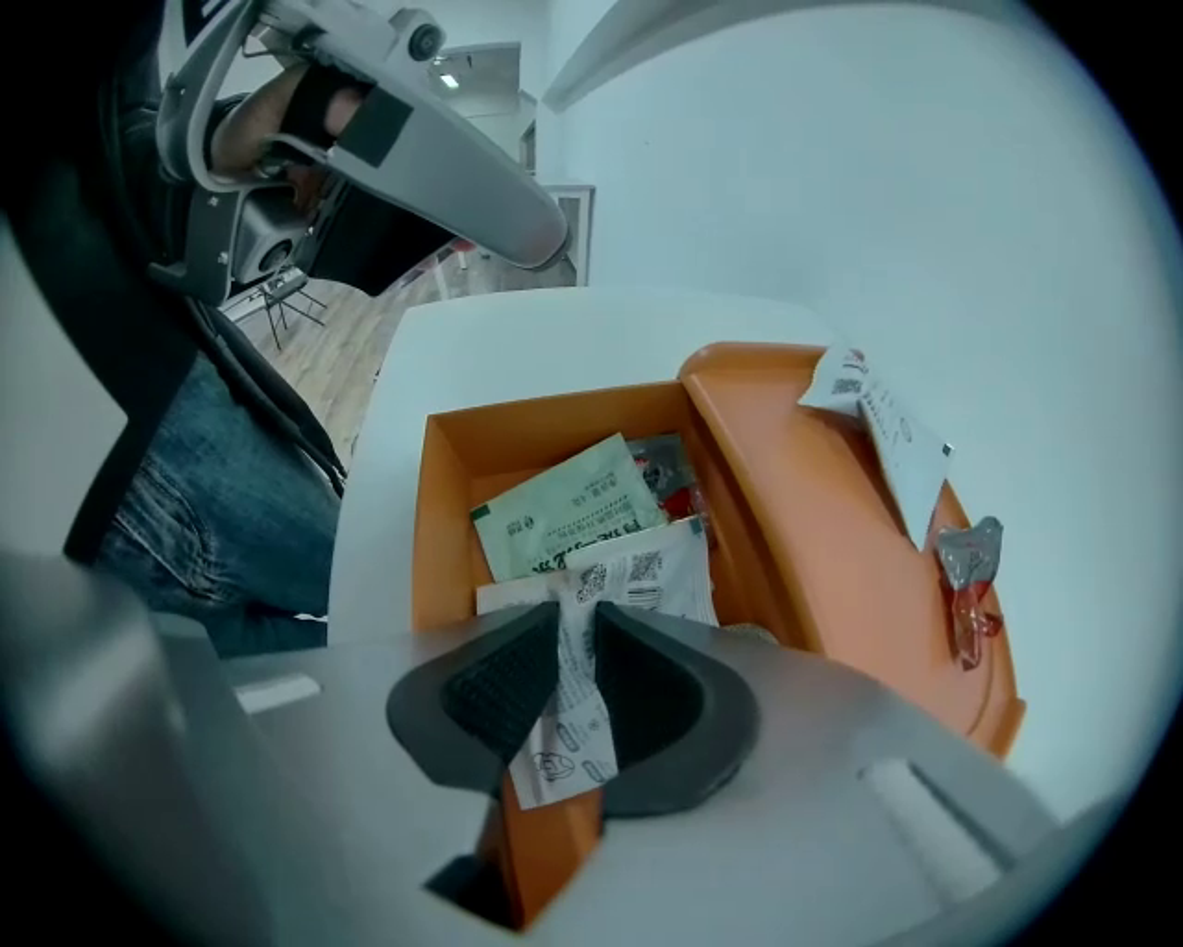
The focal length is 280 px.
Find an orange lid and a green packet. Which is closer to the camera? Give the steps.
Orange lid: at (803, 455), depth ~ 9.4 cm
Green packet: at (594, 498), depth ~ 13.5 cm
Compare the depths: 9.4 < 13.5
Answer: orange lid
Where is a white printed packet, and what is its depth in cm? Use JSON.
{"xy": [836, 393], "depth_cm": 9.1}
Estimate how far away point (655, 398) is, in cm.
12.6
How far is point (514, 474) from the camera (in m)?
0.153
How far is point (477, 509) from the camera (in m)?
0.137
